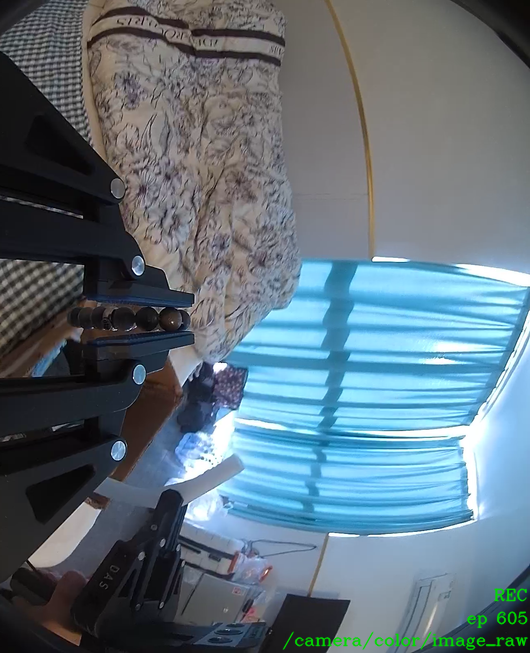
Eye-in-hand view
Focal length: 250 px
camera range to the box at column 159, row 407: 0.423 m
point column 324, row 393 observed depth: 1.859 m
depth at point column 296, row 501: 1.582 m
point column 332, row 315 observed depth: 1.450 m
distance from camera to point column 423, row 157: 0.764 m
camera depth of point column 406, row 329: 1.319 m
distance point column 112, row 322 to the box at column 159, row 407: 0.370 m
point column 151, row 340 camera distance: 0.087 m
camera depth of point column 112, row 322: 0.109 m
